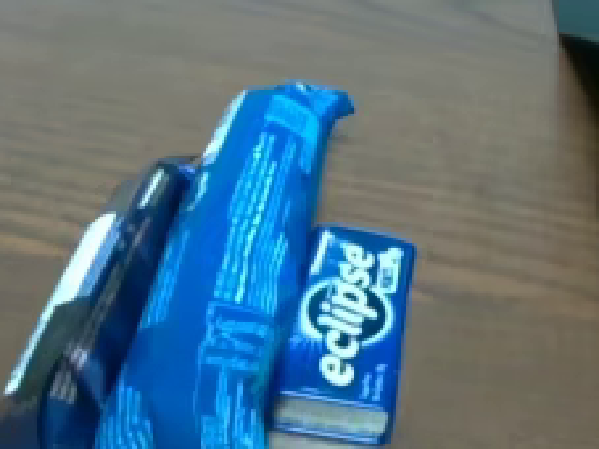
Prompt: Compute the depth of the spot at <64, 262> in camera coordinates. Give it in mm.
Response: Roughly 332 mm

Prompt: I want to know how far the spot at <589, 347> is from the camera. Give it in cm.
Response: Roughly 31.5 cm

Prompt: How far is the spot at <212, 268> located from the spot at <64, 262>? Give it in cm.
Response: Roughly 8.0 cm

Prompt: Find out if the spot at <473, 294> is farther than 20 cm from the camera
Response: Yes

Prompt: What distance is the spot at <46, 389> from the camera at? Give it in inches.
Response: Roughly 10.1 in

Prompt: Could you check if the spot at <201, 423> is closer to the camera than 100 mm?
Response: No

